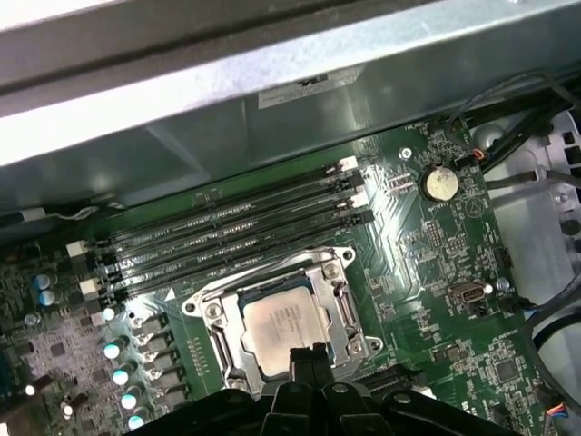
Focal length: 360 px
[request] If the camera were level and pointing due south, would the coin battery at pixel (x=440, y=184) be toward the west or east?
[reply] west
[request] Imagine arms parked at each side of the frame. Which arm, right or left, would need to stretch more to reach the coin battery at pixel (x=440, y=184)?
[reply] left
